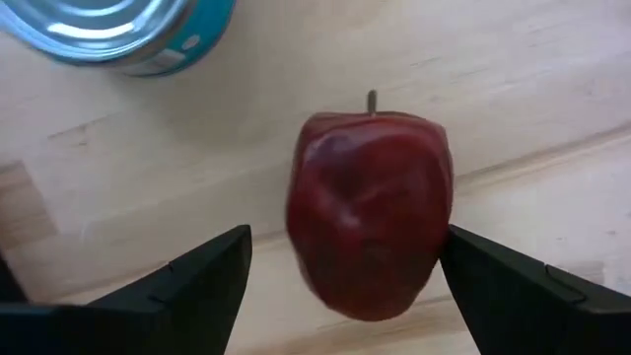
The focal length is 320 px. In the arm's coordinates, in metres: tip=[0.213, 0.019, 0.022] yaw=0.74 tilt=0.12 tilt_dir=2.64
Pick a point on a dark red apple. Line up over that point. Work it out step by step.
Dark red apple: pixel (370, 213)
Spot straight below the gripper: (347, 236)
Error right in the picture ≈ 0.005 m
Error up in the picture ≈ 0.013 m
Picture right, in the arm's axes = (cos(yaw), sin(yaw)) = (cos(0.74), sin(0.74)) = (0.738, 0.674)
Picture up, in the arm's axes = (-sin(yaw), cos(yaw)) = (-0.674, 0.738)
Move = error right · picture right + error up · picture up = 0.005 · (0.738, 0.674) + 0.013 · (-0.674, 0.738) = (-0.005, 0.013) m
New position = tip + move = (0.213, 0.019) + (-0.005, 0.013) = (0.208, 0.032) m
Distance to move = √((-0.005)² + 0.013²) = 0.014 m
Lined up before moving (within 0.02 m)? 0.014 < 0.02, so yes
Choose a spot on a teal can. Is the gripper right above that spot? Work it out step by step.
Teal can: pixel (117, 29)
Spot straight below the gripper: (347, 236)
Error right in the picture ≈ -0.075 m
Error up in the picture ≈ 0.069 m
Picture right, in the arm's axes = (cos(yaw), sin(yaw)) = (cos(0.74), sin(0.74)) = (0.738, 0.674)
Picture up, in the arm's axes = (-sin(yaw), cos(yaw)) = (-0.674, 0.738)
Move = error right · picture right + error up · picture up = -0.075 · (0.738, 0.674) + 0.069 · (-0.674, 0.738) = (-0.102, 0.000) m
New position = tip + move = (0.213, 0.019) + (-0.102, 0.000) = (0.111, 0.019) m
Distance to move = √((-0.102)² + 0.000²) = 0.102 m
Lined up (within 0.02 m)? 0.102 ≥ 0.02, so no
